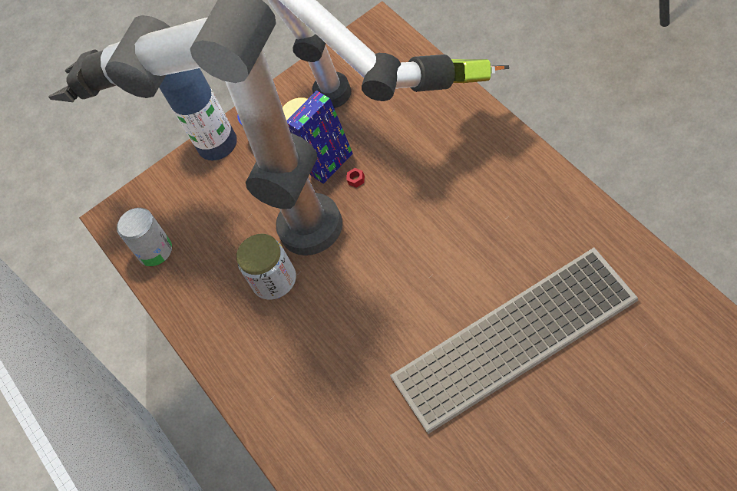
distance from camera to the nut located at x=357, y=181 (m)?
2.27
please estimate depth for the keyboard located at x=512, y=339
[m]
2.01
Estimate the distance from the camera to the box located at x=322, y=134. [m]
2.22
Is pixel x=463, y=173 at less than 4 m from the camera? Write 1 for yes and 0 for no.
1
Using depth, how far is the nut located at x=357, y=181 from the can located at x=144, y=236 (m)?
0.43
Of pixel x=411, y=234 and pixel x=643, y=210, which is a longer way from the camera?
pixel x=643, y=210
